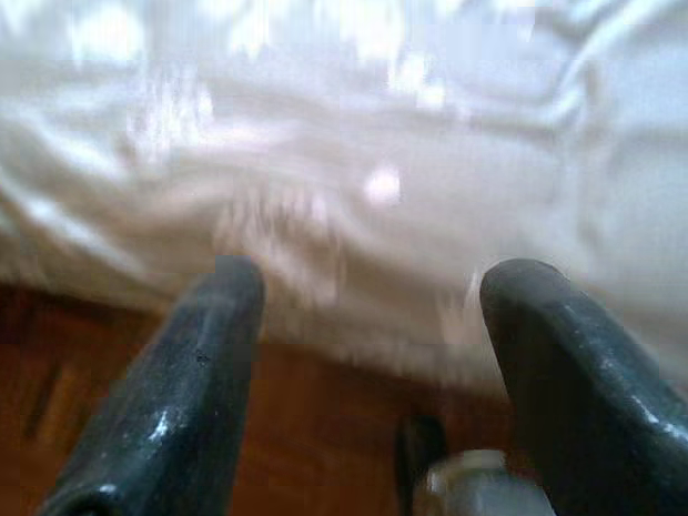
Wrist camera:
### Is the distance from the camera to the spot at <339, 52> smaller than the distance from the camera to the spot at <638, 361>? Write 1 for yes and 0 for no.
0

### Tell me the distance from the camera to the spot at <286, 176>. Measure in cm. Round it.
Approx. 28 cm

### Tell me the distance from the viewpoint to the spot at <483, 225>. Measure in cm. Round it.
Approx. 27 cm

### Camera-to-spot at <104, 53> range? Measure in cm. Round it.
Approx. 31 cm

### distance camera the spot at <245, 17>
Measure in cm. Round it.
Approx. 31 cm

